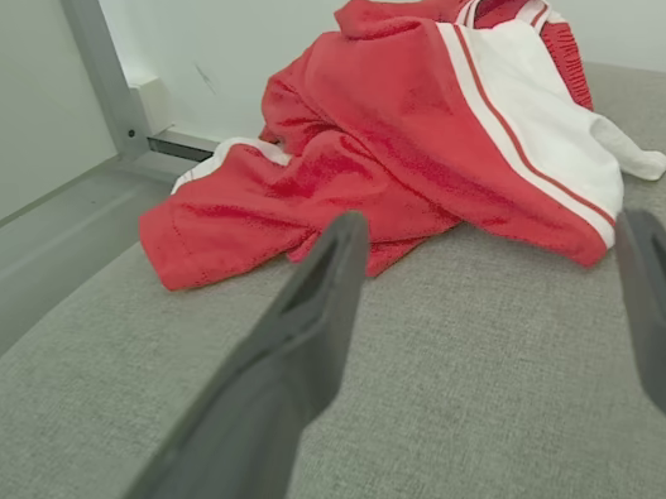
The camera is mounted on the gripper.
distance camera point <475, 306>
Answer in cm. 28.0
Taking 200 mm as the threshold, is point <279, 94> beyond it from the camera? Yes.
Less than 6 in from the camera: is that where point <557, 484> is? No.
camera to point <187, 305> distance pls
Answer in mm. 329
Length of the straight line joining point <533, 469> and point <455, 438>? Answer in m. 0.032
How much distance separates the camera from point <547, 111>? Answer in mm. 308
